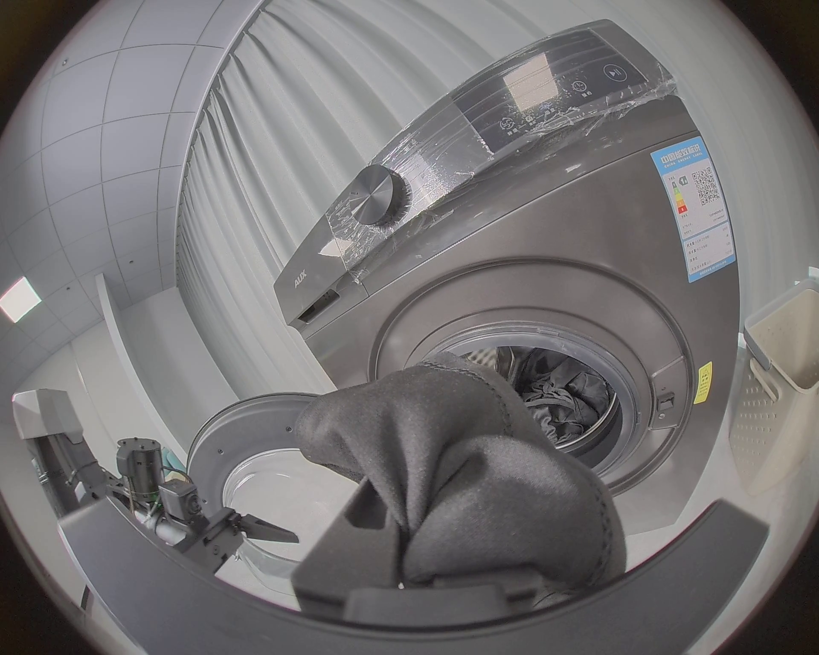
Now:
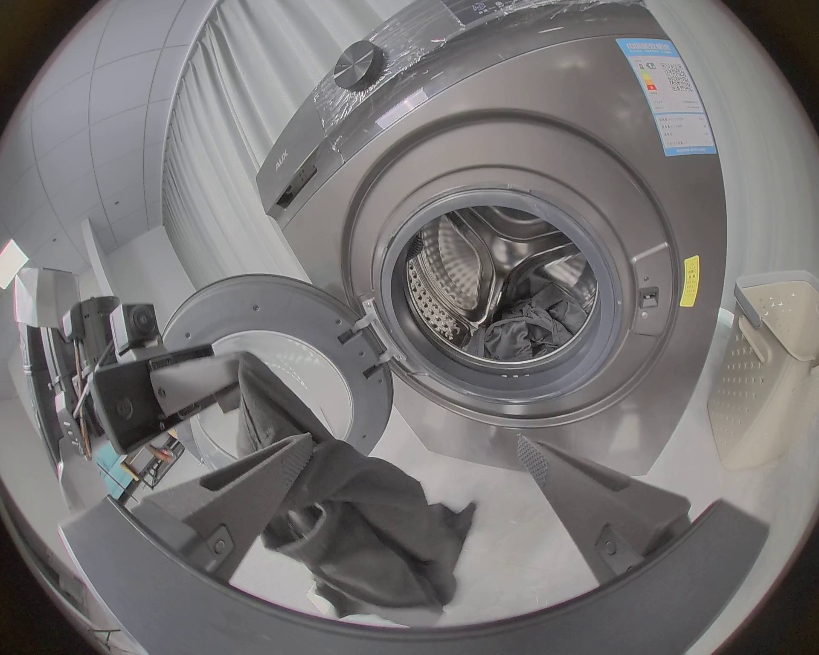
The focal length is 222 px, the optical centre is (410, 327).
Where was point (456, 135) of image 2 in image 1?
[480, 279]
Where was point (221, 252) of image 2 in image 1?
[236, 323]
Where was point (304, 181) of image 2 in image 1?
[326, 303]
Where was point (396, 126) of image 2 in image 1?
[420, 269]
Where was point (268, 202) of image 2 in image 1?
[289, 316]
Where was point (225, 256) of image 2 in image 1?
[240, 328]
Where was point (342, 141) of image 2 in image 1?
[364, 274]
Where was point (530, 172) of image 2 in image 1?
[555, 311]
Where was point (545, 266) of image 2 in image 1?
hidden
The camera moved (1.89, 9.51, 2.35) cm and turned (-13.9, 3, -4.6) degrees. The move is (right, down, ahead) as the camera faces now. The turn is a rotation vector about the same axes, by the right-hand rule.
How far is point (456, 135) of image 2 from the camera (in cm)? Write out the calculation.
Same point in image 1: (480, 279)
Lens distortion: too large to triangulate
Depth by eye ≈ 17.1 cm
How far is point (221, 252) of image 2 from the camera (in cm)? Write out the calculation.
Same point in image 1: (236, 323)
Lens distortion: too large to triangulate
Depth by eye ≈ 158.8 cm
